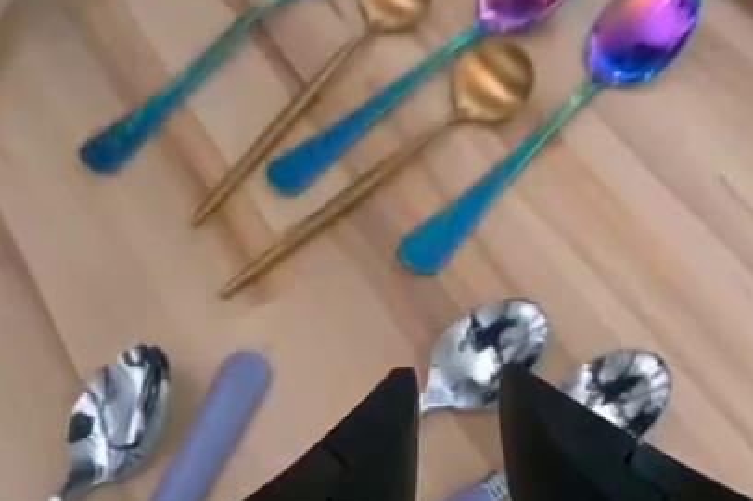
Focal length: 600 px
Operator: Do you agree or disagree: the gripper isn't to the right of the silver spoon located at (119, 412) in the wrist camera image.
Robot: Disagree.
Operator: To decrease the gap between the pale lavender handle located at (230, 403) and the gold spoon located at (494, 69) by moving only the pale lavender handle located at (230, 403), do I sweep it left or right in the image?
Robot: Right.
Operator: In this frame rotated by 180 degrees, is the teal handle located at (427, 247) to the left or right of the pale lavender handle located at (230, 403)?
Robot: Left.
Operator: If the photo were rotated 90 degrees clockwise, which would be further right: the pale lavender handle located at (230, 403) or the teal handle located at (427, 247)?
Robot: The teal handle.
